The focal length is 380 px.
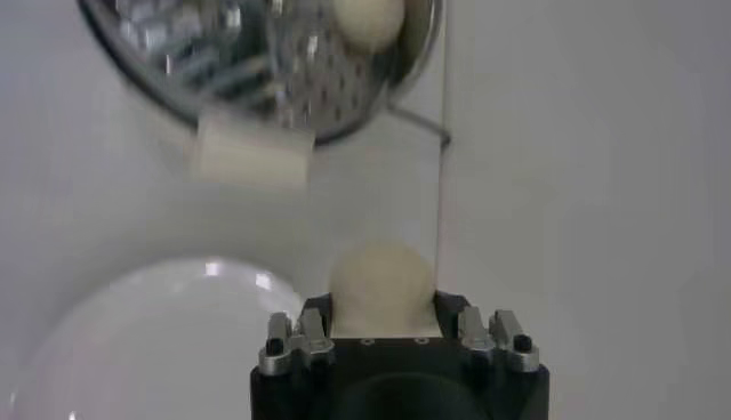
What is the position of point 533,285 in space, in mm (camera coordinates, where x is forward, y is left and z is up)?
(600, -265, -110)

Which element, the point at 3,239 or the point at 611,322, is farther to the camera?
the point at 611,322

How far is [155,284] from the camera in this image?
39.6 cm

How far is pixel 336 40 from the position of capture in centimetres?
36.6

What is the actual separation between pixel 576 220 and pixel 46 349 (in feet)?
2.459

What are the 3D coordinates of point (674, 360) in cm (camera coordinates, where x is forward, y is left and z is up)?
(74.3, -61.1, -28.5)

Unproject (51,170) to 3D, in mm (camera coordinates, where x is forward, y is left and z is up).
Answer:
(385, 327, 48)

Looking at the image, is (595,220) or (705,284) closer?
(595,220)

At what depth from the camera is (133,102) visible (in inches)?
16.62

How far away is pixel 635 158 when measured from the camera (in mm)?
741

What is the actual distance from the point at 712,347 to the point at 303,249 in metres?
0.903

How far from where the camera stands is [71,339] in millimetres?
363

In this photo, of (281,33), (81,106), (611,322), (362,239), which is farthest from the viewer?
(611,322)

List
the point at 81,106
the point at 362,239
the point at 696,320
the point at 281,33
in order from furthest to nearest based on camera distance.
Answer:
1. the point at 696,320
2. the point at 362,239
3. the point at 81,106
4. the point at 281,33

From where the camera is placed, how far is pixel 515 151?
0.619m

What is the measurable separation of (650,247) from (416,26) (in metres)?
0.681

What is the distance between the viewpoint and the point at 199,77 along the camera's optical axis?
1.013 feet

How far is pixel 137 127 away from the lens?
0.422 metres

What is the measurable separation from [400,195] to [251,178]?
12.01 inches

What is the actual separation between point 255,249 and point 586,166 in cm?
59.3

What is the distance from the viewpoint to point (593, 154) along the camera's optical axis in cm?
68.9

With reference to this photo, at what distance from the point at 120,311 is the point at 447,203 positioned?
0.435m

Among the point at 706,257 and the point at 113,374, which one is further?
the point at 706,257
